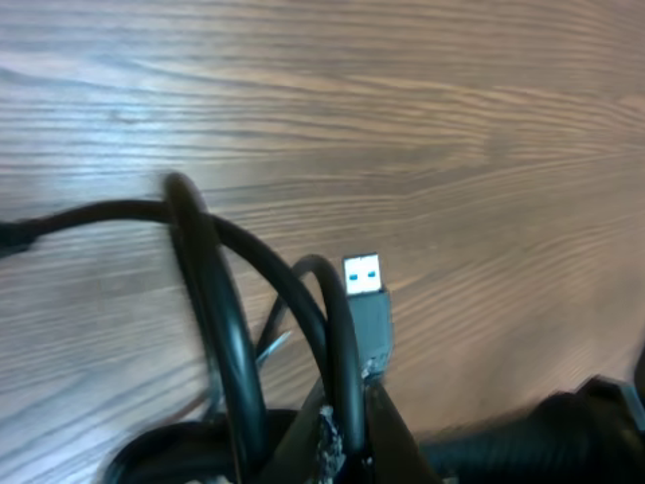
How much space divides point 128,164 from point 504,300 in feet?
1.223

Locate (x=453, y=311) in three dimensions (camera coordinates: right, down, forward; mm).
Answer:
(124, 65, 403)

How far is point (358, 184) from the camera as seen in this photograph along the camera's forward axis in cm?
33.2

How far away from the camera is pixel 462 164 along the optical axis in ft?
1.293

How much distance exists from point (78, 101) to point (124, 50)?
0.037m

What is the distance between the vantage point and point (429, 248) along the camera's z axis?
0.379 meters

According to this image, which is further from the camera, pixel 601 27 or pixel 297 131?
pixel 601 27

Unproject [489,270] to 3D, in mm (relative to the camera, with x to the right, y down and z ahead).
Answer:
(168, 29, 428)

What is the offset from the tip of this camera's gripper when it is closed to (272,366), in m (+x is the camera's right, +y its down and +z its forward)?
(-0.041, 0.052, 0.210)

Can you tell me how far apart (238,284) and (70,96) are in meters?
0.138

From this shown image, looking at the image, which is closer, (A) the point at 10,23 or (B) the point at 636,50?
(A) the point at 10,23

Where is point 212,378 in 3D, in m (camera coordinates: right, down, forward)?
(-0.069, 0.087, 0.283)

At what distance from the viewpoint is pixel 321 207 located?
0.317 metres

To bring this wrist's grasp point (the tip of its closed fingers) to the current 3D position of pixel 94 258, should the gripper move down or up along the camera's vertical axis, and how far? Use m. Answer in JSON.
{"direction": "up", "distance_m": 0.025}

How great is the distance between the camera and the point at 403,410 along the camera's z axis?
37.8cm

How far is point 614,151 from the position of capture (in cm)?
55.6

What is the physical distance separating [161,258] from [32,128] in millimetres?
90

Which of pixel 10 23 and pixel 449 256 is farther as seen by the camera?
pixel 449 256

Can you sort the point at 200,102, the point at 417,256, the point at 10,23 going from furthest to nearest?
the point at 417,256
the point at 200,102
the point at 10,23

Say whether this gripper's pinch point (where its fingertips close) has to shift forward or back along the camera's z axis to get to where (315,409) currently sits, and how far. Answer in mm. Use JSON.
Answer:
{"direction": "back", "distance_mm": 19}

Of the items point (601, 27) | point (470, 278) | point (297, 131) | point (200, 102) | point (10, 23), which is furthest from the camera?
point (601, 27)

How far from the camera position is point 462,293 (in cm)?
40.8

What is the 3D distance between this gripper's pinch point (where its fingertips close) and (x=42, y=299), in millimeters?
201

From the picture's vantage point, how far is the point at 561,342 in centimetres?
51.7

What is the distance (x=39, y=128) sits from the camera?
0.738 ft

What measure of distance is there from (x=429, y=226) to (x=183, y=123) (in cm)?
21.6

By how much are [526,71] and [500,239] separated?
176 mm
